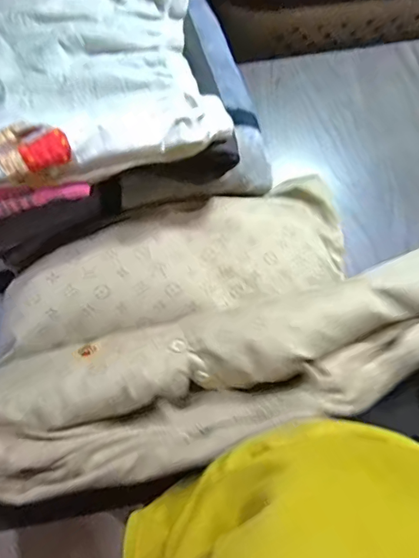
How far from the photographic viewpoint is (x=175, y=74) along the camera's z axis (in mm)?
533

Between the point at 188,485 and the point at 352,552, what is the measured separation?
0.720 feet

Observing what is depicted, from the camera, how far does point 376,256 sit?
0.69m

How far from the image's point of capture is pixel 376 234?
70.1 cm

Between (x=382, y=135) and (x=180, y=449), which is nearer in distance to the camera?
(x=180, y=449)

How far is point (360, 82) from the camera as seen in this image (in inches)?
30.69

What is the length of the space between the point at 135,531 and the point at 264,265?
0.33m

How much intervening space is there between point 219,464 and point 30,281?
0.960 ft

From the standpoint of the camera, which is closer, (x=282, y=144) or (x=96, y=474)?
(x=96, y=474)

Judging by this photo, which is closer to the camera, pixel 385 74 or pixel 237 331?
pixel 237 331

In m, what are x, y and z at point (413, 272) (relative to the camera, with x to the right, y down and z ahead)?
(0.212, -0.006, 0.532)

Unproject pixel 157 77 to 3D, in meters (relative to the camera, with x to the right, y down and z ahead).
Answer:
(-0.060, -0.223, 0.524)

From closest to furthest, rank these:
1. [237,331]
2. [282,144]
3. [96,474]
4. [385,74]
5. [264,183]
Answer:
[96,474]
[237,331]
[264,183]
[282,144]
[385,74]

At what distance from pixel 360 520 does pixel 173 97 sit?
41.5cm

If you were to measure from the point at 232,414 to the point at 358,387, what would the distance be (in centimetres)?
13.1

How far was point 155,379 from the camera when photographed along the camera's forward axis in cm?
47.9

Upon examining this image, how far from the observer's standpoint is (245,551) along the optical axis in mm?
269

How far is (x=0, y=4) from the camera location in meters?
0.50

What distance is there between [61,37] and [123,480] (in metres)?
0.47

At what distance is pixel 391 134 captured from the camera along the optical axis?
0.76 m

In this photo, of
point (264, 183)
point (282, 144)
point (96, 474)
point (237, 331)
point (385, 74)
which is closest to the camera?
point (96, 474)

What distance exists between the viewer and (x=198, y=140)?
1.614ft

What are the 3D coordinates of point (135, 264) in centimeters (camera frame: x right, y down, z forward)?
(-8.9, -1.6, 54.3)
